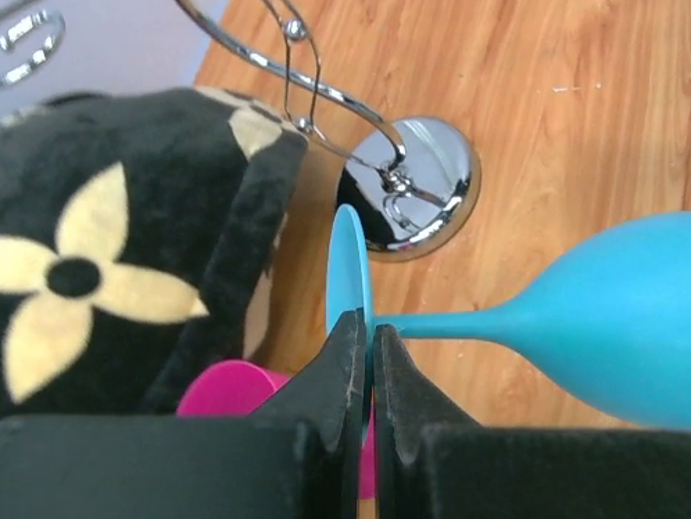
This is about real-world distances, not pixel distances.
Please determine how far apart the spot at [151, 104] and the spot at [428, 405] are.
413 mm.
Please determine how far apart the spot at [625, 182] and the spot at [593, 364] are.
306 mm.
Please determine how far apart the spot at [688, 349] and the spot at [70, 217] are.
387 mm.
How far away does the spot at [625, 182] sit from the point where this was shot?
413 mm.
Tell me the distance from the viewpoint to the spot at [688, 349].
147 mm.
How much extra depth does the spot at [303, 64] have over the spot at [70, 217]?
280 mm.
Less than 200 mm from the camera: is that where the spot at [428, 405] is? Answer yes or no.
Yes.
